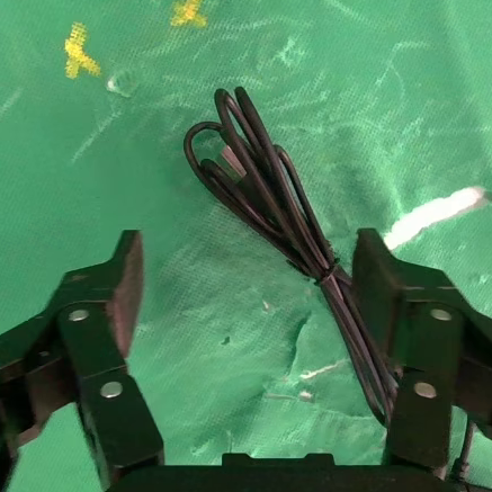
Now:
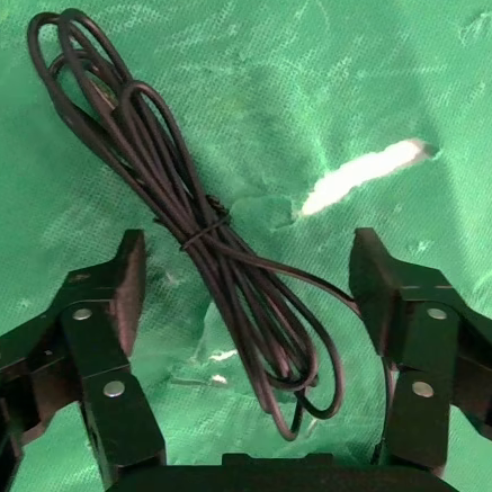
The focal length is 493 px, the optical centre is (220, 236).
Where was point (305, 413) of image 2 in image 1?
[379, 425]
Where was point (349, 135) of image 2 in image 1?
[421, 183]
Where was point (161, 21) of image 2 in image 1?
[264, 89]
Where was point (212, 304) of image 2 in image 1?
[302, 329]
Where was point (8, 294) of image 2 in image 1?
hidden
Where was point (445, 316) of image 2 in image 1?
on the gripper
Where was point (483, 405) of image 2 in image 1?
on the gripper
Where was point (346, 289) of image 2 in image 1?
hidden
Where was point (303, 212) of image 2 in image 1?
hidden
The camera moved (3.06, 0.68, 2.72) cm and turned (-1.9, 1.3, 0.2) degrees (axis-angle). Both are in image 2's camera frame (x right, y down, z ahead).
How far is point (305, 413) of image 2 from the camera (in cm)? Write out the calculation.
Same point in image 1: (379, 425)
Lens distortion: small
Corrected for the turn = (379, 425) rotated by (1.9, -1.3, -0.2) degrees = (366, 405)
Shift in x = 366 − 305 = 61 px
Pixels from centre = 366 − 220 = 146 px
Depth = (focal length × move right − pixels from centre × move ahead) / shift = (493 × 3.06 − 146 × 2.72) / 61 = (1508.58 − 397.12) / 61 = 1111.46 / 61 = 18.2 cm
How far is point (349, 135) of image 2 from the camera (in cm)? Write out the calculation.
Same point in image 1: (421, 183)
Lens distortion: small
Corrected for the turn = (421, 183) rotated by (1.9, -1.3, -0.2) degrees = (409, 166)
Shift in x = 409 − 349 = 60 px
Pixels from centre = 409 − 220 = 189 px
Depth = (focal length × move right − pixels from centre × move ahead) / shift = (493 × 3.06 − 189 × 2.72) / 60 = (1508.58 − 514.08) / 60 = 994.5 / 60 = 16.6 cm
